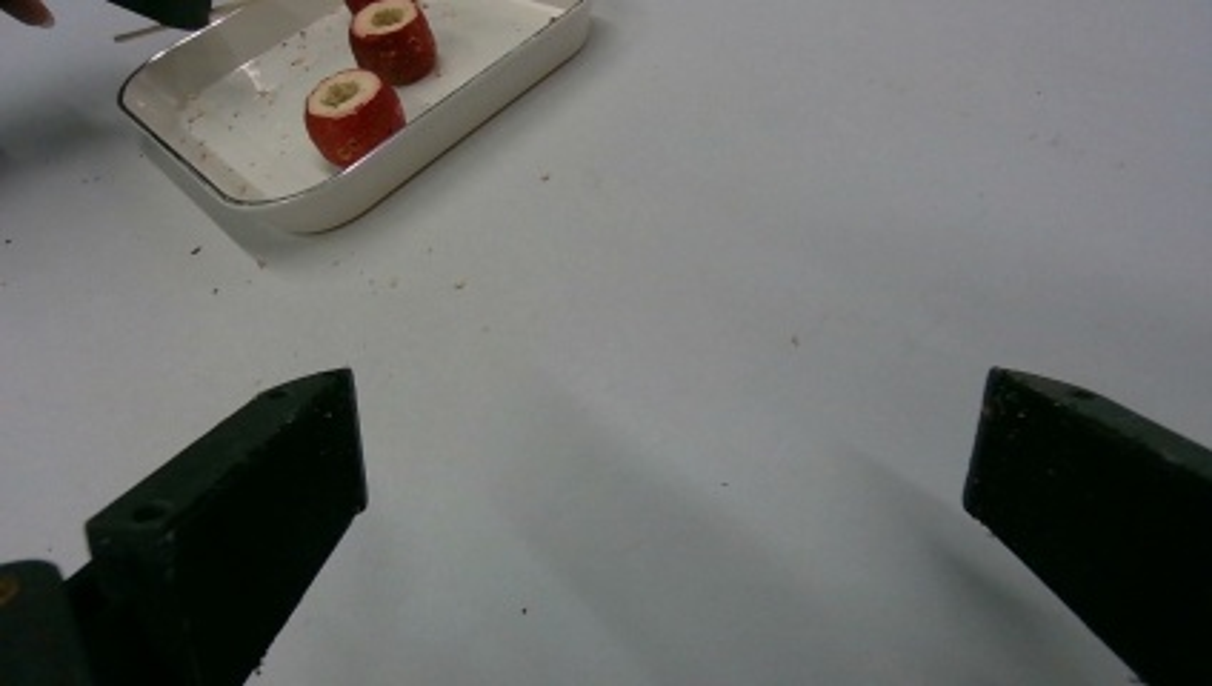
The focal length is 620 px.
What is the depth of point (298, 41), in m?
0.270
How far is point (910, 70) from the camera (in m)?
0.183
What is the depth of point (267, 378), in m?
0.160
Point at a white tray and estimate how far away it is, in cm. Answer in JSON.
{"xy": [212, 98], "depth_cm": 25.4}
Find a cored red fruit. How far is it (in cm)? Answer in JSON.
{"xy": [355, 110], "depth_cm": 18.8}
